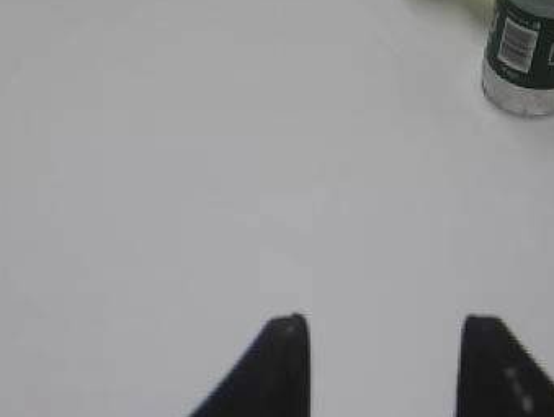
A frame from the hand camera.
The estimated depth of pixel (116, 398) from the camera is 38 cm.
The range from the camera to pixel (507, 46) is 44 cm.
The actual distance between pixel (33, 58) and pixel (522, 76) is close to 30 cm.
The camera is separated from pixel (162, 275) by 42 cm.
Pixel (206, 12) has a depth from the camera of 55 cm.
From the viewpoint of this photo, pixel (111, 257) is 43 cm away.
In camera coordinates, pixel (33, 58) has a depth of 52 cm.
Pixel (522, 76) appears at a camera distance of 45 cm.
